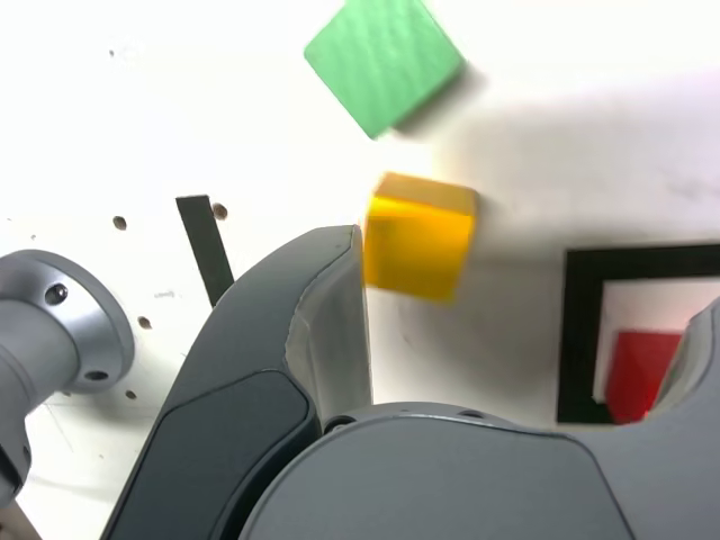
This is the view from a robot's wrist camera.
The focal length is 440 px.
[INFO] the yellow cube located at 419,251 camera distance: 17.1 cm
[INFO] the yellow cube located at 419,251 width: 4.0 cm
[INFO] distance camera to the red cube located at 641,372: 18.3 cm
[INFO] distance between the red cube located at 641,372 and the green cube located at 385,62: 16.2 cm
